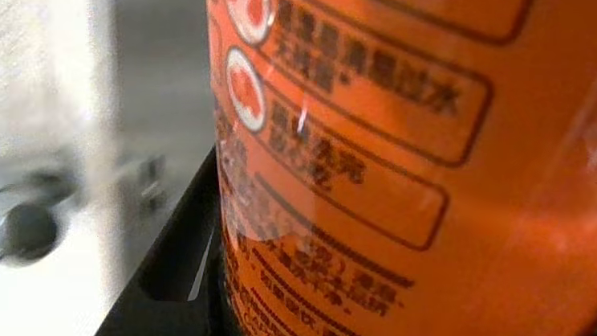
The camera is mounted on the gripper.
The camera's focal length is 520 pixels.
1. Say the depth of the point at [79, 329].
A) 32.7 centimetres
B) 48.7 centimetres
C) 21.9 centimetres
B
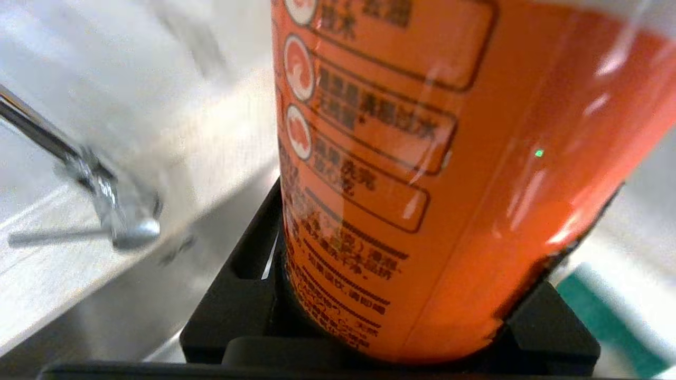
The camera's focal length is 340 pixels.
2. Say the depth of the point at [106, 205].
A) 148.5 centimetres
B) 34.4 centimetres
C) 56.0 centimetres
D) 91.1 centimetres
B
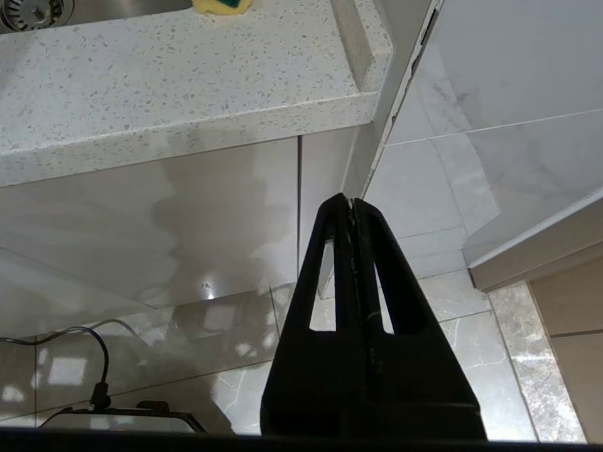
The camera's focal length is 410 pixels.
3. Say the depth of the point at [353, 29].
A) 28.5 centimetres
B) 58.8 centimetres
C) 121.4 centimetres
A
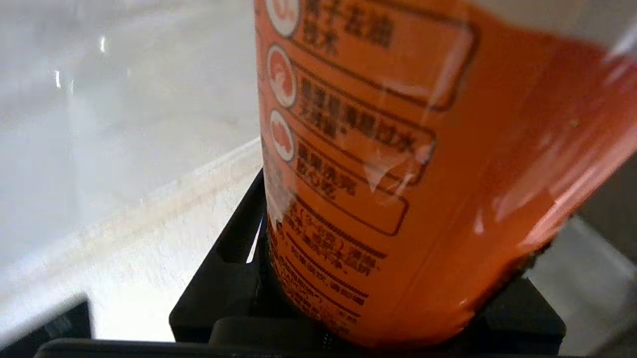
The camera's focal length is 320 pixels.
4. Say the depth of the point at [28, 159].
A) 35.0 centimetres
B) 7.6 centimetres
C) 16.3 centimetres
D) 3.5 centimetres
A
